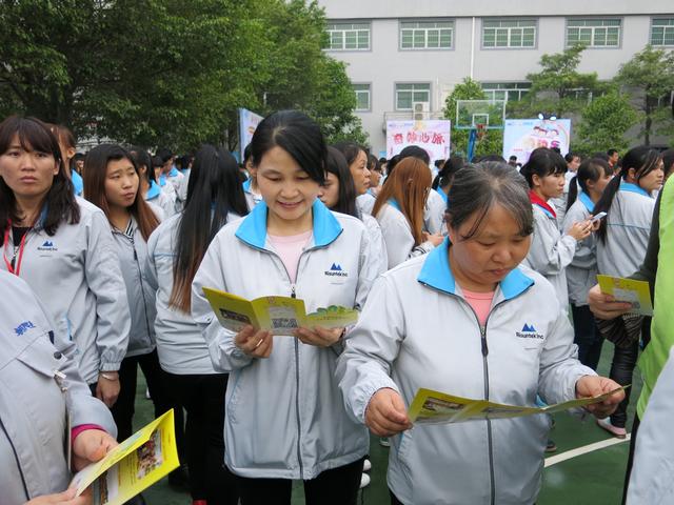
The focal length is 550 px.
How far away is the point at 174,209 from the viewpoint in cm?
419

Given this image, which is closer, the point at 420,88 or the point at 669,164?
the point at 669,164

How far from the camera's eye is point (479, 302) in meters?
1.63

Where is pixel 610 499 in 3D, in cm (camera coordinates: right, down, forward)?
(154, 139, 311)

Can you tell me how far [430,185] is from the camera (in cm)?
383

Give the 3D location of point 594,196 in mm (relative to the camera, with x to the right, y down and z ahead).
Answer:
(2156, -472, 4625)

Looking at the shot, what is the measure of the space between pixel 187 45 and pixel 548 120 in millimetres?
8491

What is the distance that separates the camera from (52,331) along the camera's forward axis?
1493 millimetres

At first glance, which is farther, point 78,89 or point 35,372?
point 78,89

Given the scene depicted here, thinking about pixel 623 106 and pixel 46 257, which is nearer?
pixel 46 257

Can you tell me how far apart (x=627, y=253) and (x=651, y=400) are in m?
3.44

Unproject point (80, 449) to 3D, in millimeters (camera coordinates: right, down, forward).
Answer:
(-663, 510, 1428)

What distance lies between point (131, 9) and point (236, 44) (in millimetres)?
2574

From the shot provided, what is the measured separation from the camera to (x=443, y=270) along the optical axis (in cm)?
162

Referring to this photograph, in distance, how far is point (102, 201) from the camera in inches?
123

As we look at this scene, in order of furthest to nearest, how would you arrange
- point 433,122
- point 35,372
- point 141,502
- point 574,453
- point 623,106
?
point 623,106 > point 433,122 > point 574,453 > point 141,502 > point 35,372

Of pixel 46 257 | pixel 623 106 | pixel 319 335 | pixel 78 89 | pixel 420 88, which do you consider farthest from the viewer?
pixel 420 88

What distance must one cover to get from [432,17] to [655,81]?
1343cm

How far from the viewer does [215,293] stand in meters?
1.59

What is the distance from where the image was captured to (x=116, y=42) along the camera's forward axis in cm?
1110

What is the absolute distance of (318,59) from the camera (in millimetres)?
22766

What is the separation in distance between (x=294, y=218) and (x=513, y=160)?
11.3m

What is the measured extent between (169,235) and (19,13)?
907 centimetres
